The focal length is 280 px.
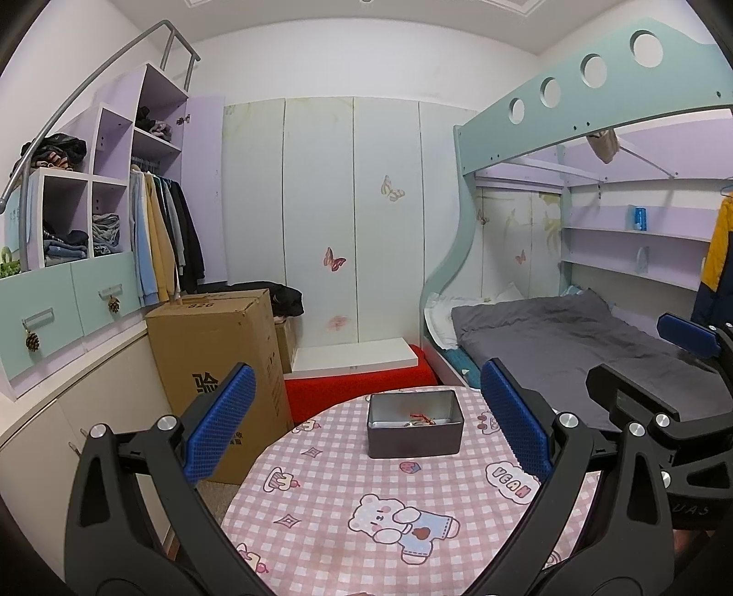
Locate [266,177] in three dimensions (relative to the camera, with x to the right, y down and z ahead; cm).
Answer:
(-55.1, -56.7, 139.6)

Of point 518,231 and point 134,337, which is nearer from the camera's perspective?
point 134,337

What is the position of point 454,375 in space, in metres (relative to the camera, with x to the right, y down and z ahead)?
(0.385, 0.417, 1.179)

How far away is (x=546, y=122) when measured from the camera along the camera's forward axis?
74.4 centimetres

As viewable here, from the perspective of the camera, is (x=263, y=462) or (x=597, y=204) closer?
(x=263, y=462)

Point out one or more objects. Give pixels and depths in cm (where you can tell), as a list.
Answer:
- dark grey metal box [415, 424]
- pink checked cloth [330, 500]: 28.9 cm
- tall cardboard box [220, 362]: 83.0 cm
- white board [362, 366]: 133.4 cm

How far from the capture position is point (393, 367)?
1.35m

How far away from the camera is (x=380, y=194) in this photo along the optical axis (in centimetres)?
150.0

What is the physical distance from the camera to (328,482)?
0.32 meters

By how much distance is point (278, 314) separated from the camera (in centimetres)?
127.1

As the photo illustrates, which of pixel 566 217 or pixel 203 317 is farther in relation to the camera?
pixel 566 217

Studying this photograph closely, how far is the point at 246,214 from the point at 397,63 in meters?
1.31

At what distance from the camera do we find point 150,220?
2.921 ft

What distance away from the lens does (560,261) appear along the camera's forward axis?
1.71 m

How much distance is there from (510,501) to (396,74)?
1931 mm

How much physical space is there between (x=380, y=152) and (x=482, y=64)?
110.3cm

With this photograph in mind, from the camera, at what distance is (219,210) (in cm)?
133.5

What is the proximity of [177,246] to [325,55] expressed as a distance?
1389 millimetres
